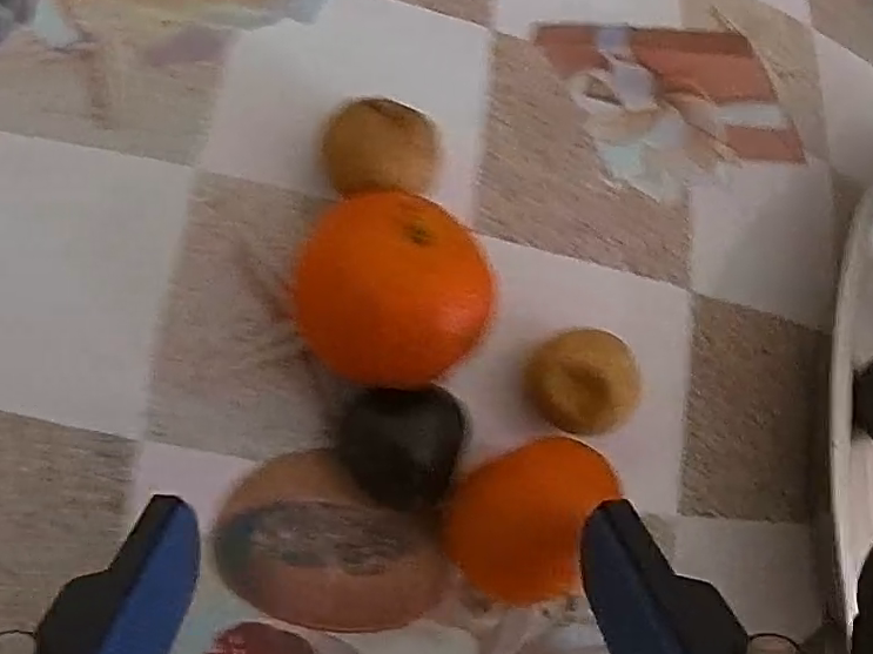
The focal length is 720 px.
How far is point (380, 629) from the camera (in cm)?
14.8
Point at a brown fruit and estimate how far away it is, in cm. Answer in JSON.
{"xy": [583, 377], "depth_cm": 15.2}
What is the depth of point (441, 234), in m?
0.135
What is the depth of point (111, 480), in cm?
13.9
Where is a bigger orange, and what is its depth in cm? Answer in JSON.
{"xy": [394, 291], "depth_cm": 13.0}
